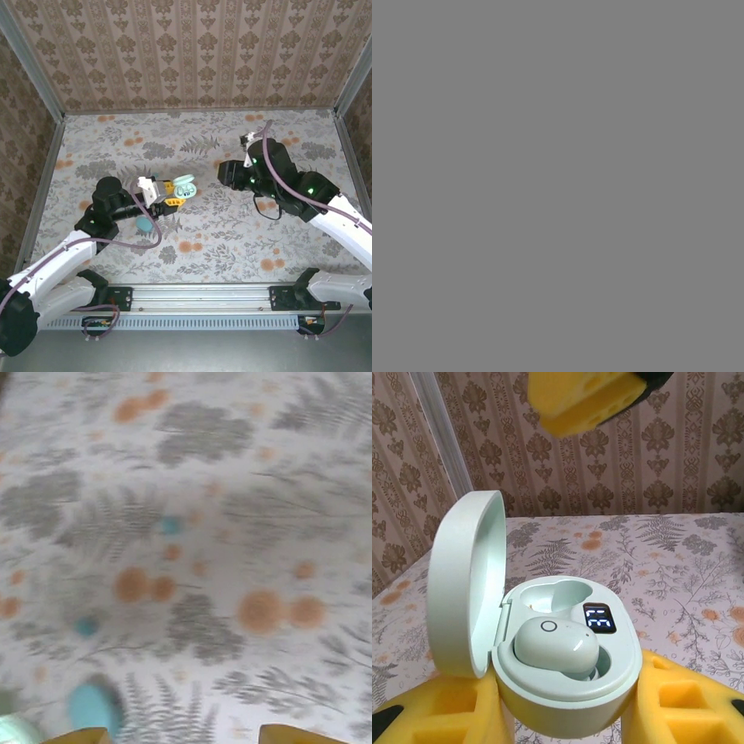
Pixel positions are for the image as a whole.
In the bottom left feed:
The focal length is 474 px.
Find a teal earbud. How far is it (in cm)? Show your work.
Location: (94, 707)
Edge pixels: (69, 697), (124, 713)
Size in the image = √((124 − 69)² + (713 − 697)²) = 57 px
True size ≈ 5.5 cm
Distance from the camera = focal length × true size ÷ size in the image = 474 × 5.5 ÷ 57 = 45.7 cm
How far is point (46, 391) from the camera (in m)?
0.705
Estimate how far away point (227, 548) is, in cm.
45.6
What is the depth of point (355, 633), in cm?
37.2
